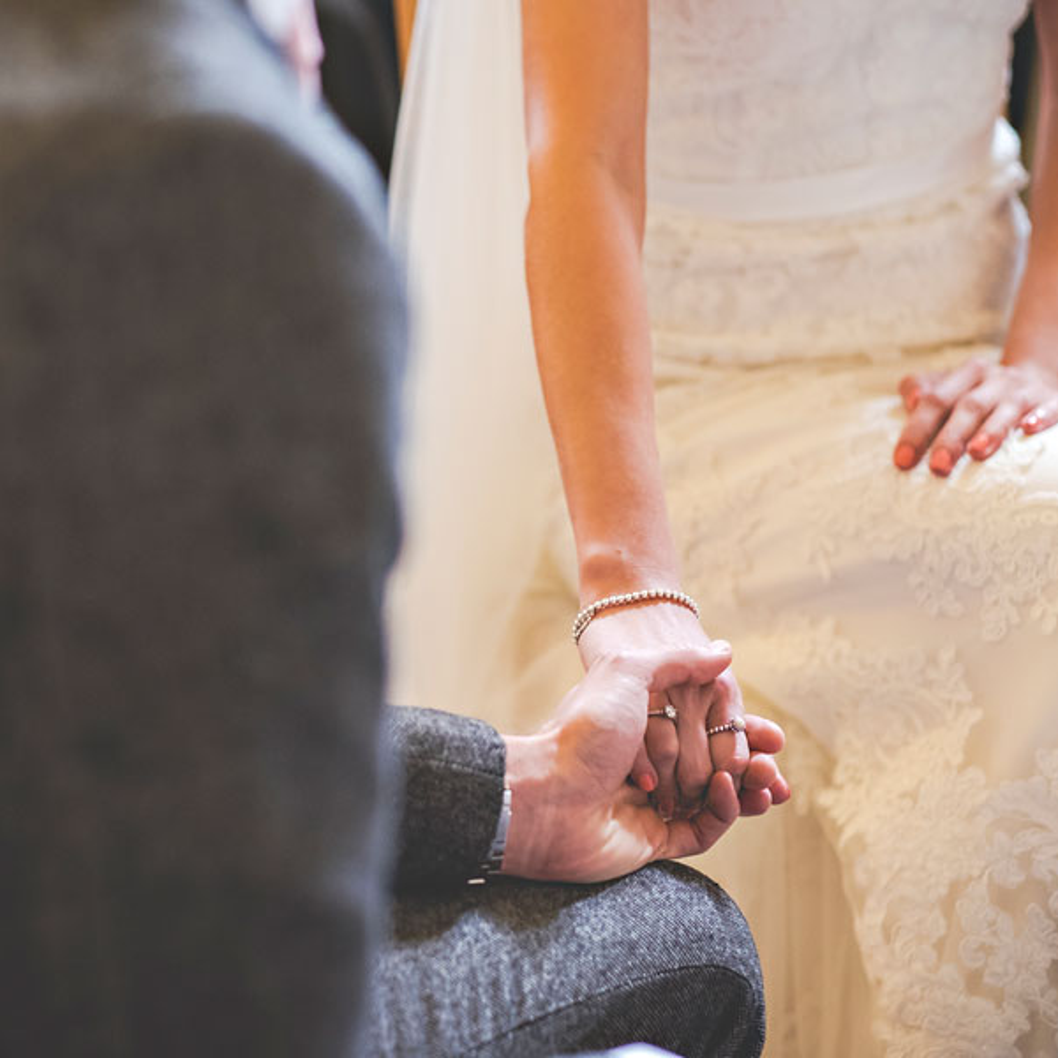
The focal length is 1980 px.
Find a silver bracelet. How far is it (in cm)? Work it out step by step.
Pixel: (630, 600)
Edges: (575, 618), (690, 596)
Apparent size = sqrt((690 - 575)^2 + (618 - 596)^2) = 117 px
Physical size: about 7.5 cm
Distance from the camera = focal length * physical size / apparent size = 1980 * 7.5 / 117 = 126.9 cm
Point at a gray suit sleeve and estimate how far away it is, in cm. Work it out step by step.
Pixel: (445, 796)
Edges: (441, 886), (447, 713)
Apparent size = sqrt((447 - 441)^2 + (886 - 713)^2) = 173 px
Physical size: about 9.5 cm
Distance from the camera = focal length * physical size / apparent size = 1980 * 9.5 / 173 = 108.7 cm
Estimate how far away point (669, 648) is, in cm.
122.6
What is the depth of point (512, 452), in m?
1.676
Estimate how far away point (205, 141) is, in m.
0.727
